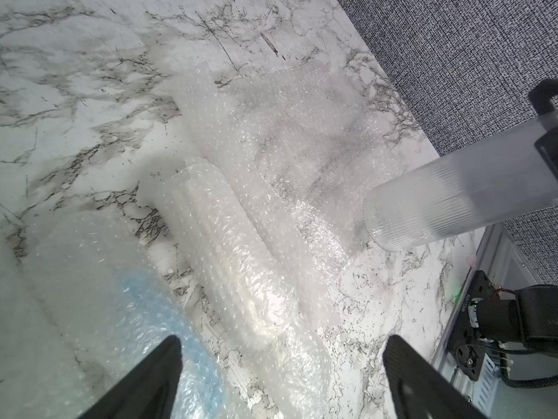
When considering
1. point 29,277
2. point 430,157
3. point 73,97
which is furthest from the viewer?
point 430,157

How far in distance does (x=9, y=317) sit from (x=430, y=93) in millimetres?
762

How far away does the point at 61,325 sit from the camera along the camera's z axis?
0.163 metres

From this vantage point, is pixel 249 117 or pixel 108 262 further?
pixel 249 117

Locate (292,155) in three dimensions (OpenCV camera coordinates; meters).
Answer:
(0.021, -0.077, 0.357)

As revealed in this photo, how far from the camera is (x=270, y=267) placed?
0.216 metres

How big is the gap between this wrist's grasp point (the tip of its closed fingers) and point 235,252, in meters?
0.118

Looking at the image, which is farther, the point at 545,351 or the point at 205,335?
the point at 545,351

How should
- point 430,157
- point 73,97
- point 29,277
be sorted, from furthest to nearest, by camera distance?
point 430,157 → point 73,97 → point 29,277

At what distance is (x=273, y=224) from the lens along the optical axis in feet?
1.008

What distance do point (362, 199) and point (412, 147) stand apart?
222mm

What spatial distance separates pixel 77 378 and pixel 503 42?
0.766 meters

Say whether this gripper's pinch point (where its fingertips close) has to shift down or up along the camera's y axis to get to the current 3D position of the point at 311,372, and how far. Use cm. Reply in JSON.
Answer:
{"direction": "down", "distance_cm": 8.5}

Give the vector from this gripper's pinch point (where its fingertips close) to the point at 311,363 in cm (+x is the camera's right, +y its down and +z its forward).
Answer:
(2.9, 7.8, 11.6)

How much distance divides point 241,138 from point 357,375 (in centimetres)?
32.7

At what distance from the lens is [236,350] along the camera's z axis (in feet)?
0.798

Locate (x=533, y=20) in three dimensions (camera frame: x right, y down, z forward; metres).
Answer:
(0.456, -0.318, 0.424)

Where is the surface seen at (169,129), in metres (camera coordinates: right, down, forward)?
(-0.133, -0.090, 0.285)

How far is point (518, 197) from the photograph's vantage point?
0.699ft

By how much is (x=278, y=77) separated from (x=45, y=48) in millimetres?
290

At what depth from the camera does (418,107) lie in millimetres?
606

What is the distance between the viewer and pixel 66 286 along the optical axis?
0.546 ft

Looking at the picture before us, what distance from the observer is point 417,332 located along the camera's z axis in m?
0.359

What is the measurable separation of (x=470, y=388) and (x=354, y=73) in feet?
1.883

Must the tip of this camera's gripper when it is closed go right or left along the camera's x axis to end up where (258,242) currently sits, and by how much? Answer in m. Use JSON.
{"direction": "left", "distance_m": 0.020}

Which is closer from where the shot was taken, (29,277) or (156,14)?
(29,277)

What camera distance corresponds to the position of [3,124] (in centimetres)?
21.7
